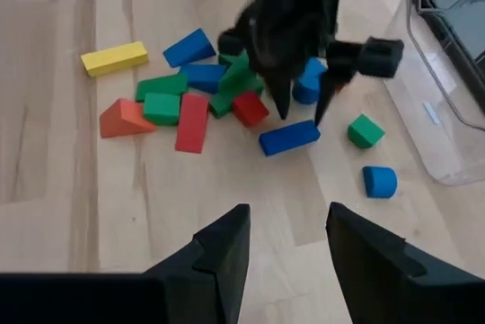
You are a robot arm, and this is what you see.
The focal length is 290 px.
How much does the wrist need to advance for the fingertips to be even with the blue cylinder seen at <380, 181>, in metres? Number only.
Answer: 0.211
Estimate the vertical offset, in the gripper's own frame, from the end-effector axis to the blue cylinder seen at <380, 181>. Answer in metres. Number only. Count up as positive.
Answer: -0.081
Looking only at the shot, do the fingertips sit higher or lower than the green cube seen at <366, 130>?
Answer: lower
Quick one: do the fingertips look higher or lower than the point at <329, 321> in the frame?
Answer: higher
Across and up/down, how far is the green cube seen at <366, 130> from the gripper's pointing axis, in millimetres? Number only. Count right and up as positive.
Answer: [113, -34]
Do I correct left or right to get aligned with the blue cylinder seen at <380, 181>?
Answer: right
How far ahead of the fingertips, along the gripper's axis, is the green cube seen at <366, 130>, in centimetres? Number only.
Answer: 25.7
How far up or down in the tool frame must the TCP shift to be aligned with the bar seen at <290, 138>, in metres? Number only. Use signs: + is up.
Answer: -0.038
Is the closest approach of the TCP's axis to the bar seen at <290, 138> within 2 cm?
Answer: no
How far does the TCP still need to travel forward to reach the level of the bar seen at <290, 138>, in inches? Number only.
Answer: 9.4
